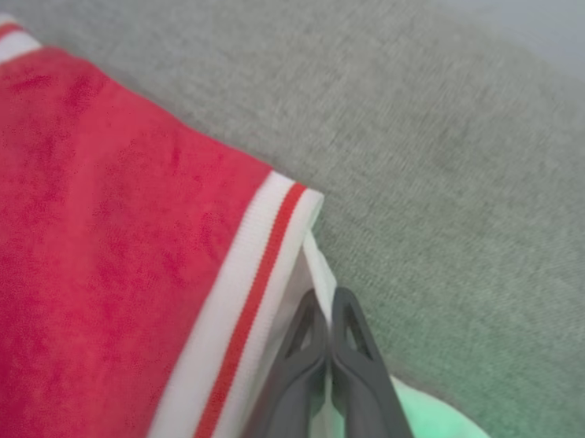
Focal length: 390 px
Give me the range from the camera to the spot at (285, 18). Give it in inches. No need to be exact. 6 inches from the camera.
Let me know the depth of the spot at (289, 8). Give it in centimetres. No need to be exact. Its depth is about 15 centimetres.
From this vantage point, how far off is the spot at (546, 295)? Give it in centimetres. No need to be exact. The spot at (546, 295) sits about 12 centimetres away.
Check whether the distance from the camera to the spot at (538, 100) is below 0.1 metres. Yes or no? No
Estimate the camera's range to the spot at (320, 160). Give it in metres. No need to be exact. Its depth is about 0.13 metres.
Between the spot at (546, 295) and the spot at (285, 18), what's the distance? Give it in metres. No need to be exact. It's about 0.13 metres.
